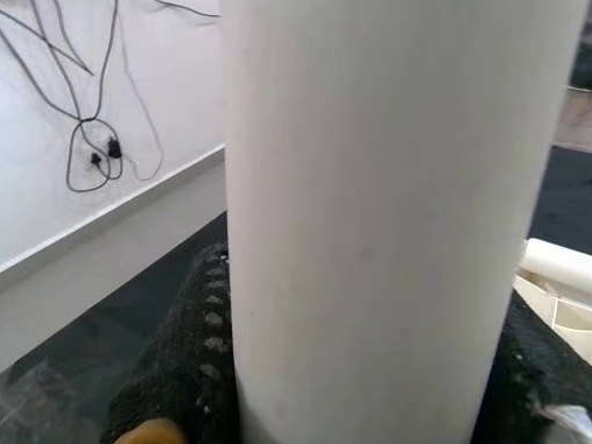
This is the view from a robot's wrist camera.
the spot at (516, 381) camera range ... 6.1 cm
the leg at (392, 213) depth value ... 5.3 cm
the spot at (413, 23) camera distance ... 4.6 cm
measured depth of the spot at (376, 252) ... 5.4 cm
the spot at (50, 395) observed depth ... 32.2 cm
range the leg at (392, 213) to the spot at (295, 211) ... 1.1 cm
